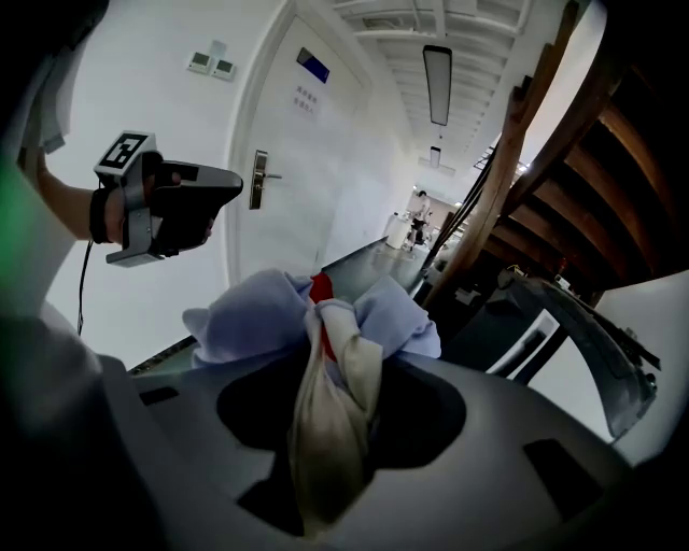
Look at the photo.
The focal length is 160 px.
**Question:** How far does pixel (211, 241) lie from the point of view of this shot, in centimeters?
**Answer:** 71.0 centimeters

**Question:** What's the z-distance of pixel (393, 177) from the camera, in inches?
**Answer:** 104.3 inches

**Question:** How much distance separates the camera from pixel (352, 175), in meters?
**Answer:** 1.585 meters

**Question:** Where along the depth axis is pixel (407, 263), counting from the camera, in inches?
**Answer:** 127.9 inches

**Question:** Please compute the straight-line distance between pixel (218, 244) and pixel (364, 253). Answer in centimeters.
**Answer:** 247.4 centimeters

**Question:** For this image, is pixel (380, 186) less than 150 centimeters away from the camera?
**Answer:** no

